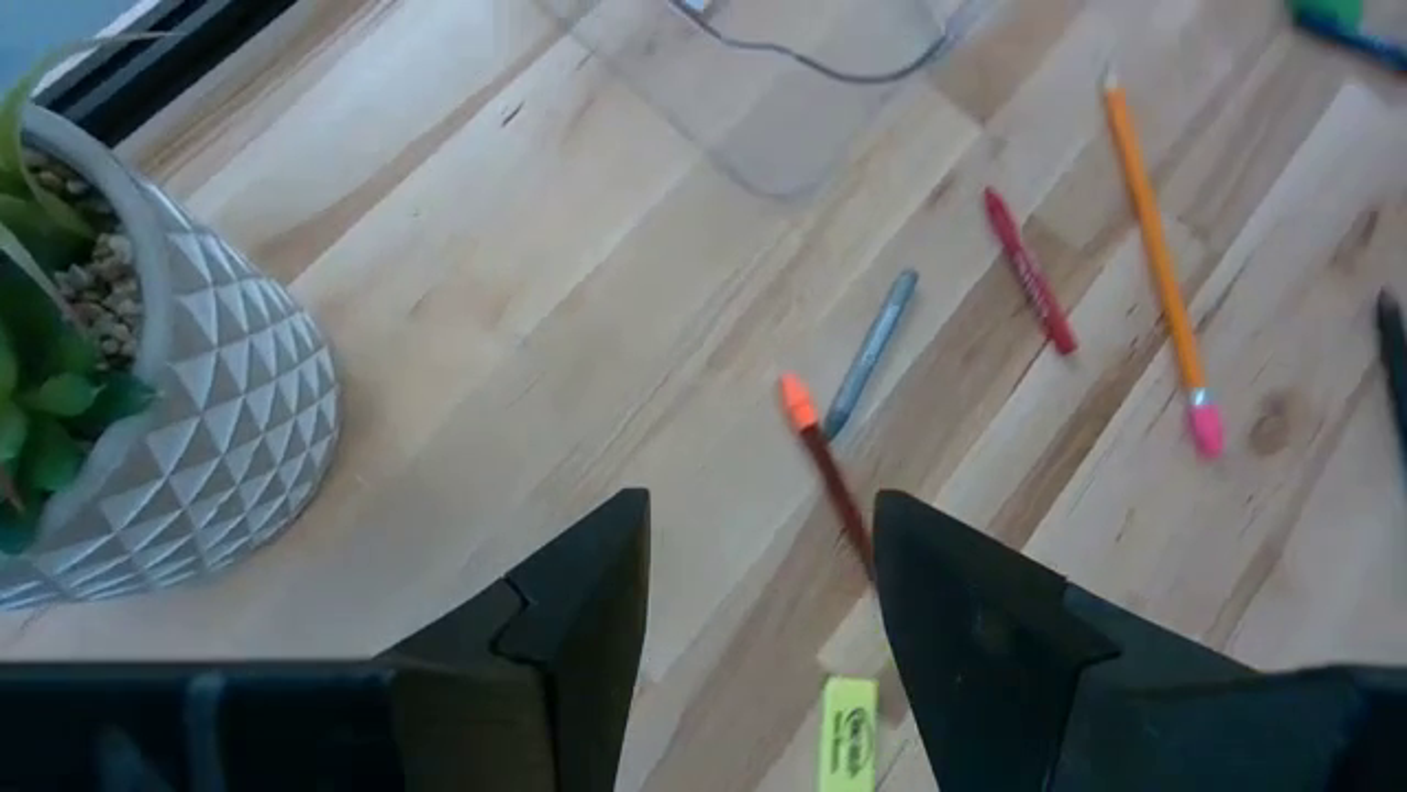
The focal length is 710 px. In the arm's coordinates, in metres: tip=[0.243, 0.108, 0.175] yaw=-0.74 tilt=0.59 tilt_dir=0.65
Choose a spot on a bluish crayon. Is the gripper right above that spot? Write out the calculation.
Bluish crayon: pixel (871, 348)
Going straight down, the gripper lands at: (681, 552)
Error right in the image ≈ 0.083 m
Error up in the image ≈ 0.088 m
Image right, in the arm's axes = (cos(yaw), sin(yaw)) = (cos(-0.74), sin(-0.74)) = (0.738, -0.674)
Image up, in the arm's axes = (-sin(yaw), cos(yaw)) = (0.674, 0.738)
Move = error right * image right + error up * image up = 0.083 * (0.738, -0.674) + 0.088 * (0.674, 0.738) = (0.121, 0.009) m
Goal = tip + move = (0.243, 0.108) + (0.121, 0.009) = (0.364, 0.117) m
Distance to move = sqrt(0.121^2 + 0.009^2) = 0.121 m
Lined up (within 0.02 m)? 0.121 >= 0.02, so no
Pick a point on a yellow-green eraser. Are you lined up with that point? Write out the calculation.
Yellow-green eraser: pixel (847, 729)
Going straight down, the gripper lands at: (681, 552)
Error right in the image ≈ 0.067 m
Error up in the image ≈ -0.070 m
Image right, in the arm's axes = (cos(yaw), sin(yaw)) = (cos(-0.74), sin(-0.74)) = (0.738, -0.674)
Image up, in the arm's axes = (-sin(yaw), cos(yaw)) = (0.674, 0.738)
Move = error right * image right + error up * image up = 0.067 * (0.738, -0.674) + (-0.070) * (0.674, 0.738) = (0.002, -0.097) m
Goal = tip + move = (0.243, 0.108) + (0.002, -0.097) = (0.245, 0.011) m
Distance to move = sqrt(0.002^2 + (-0.097)^2) = 0.097 m
Lined up (within 0.02 m)? 0.097 >= 0.02, so no
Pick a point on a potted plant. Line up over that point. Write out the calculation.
Potted plant: pixel (133, 377)
Going straight down, the gripper lands at: (681, 552)
Error right in the image ≈ -0.138 m
Error up in the image ≈ 0.038 m
Image right, in the arm's axes = (cos(yaw), sin(yaw)) = (cos(-0.74), sin(-0.74)) = (0.738, -0.674)
Image up, in the arm's axes = (-sin(yaw), cos(yaw)) = (0.674, 0.738)
Move = error right * image right + error up * image up = -0.138 * (0.738, -0.674) + 0.038 * (0.674, 0.738) = (-0.076, 0.121) m
Goal = tip + move = (0.243, 0.108) + (-0.076, 0.121) = (0.167, 0.229) m
Distance to move = sqrt((-0.076)^2 + 0.121^2) = 0.143 m
Lined up already (within 0.02 m)? 0.143 >= 0.02, so no
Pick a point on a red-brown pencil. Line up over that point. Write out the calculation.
Red-brown pencil: pixel (829, 460)
Going straight down, the gripper lands at: (681, 552)
Error right in the image ≈ 0.063 m
Error up in the image ≈ 0.039 m
Image right, in the arm's axes = (cos(yaw), sin(yaw)) = (cos(-0.74), sin(-0.74)) = (0.738, -0.674)
Image up, in the arm's axes = (-sin(yaw), cos(yaw)) = (0.674, 0.738)
Move = error right * image right + error up * image up = 0.063 * (0.738, -0.674) + 0.039 * (0.674, 0.738) = (0.073, -0.014) m
Goal = tip + move = (0.243, 0.108) + (0.073, -0.014) = (0.316, 0.094) m
Distance to move = sqrt(0.073^2 + (-0.014)^2) = 0.074 m
Lined up already (within 0.02 m)? 0.074 >= 0.02, so no
